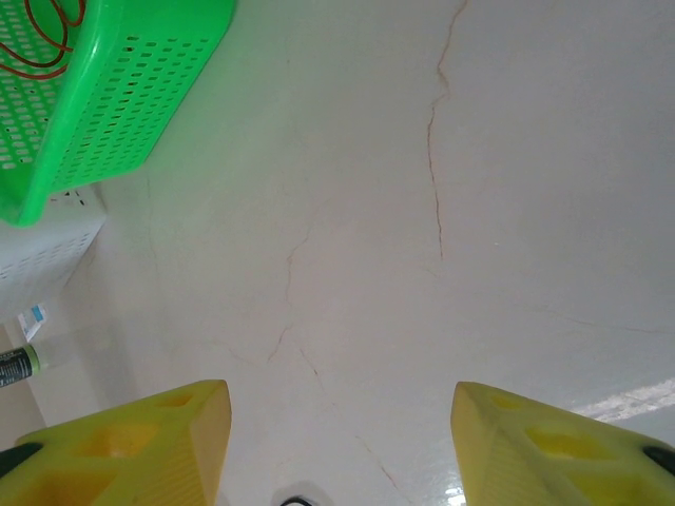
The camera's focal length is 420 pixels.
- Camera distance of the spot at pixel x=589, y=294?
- 166 mm
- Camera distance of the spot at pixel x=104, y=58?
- 182 mm
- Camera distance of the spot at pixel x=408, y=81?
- 193 mm
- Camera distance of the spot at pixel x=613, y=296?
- 161 mm
